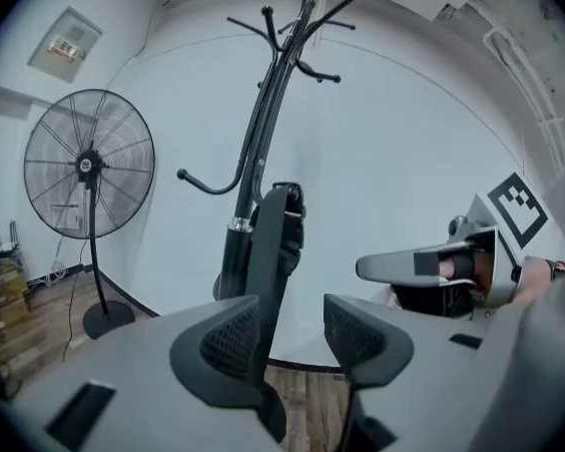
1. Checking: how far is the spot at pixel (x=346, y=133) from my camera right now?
65.6 cm.
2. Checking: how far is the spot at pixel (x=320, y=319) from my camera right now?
76.7 cm.
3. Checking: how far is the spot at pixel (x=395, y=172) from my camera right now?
65.6 cm.
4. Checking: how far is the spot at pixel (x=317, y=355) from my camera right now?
79.9 cm.
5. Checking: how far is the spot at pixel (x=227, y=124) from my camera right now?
69.4 cm.
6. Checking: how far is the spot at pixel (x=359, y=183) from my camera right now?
68.0 cm.
